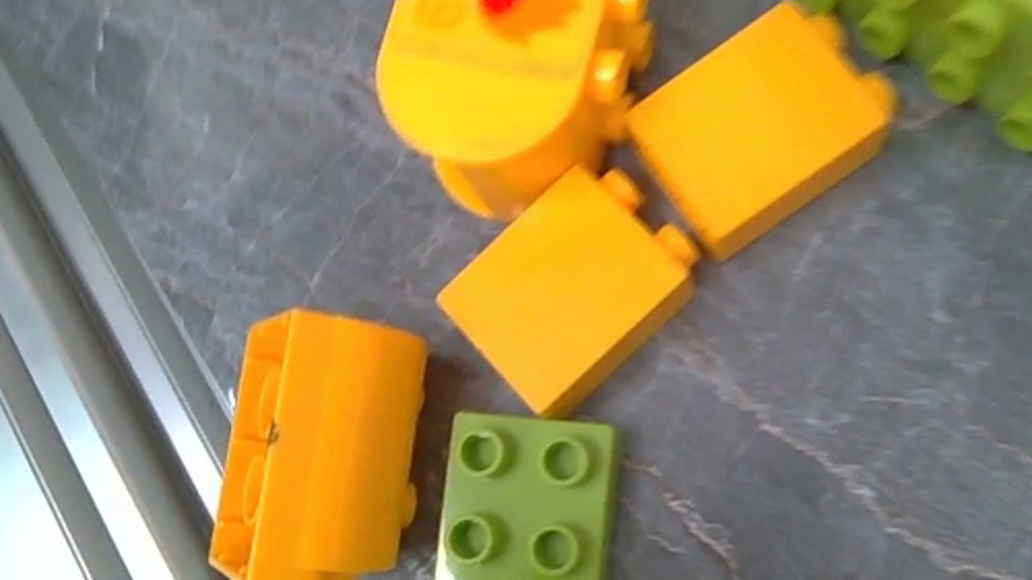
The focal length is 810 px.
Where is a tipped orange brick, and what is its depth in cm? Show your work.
Pixel: (325, 446)
Edge pixels: (228, 440), (412, 476)
Size in pixels = sqrt((412 - 228)**2 + (476 - 440)**2) = 187 px
Actual size ~ 3.5 cm
Depth = focal length * actual size / size in pixels = 810 * 3.5 / 187 = 15.2 cm
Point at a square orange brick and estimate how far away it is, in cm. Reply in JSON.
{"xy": [758, 122], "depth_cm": 14.7}
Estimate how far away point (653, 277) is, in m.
0.148
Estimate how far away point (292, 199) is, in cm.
18.2
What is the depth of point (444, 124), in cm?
14.1
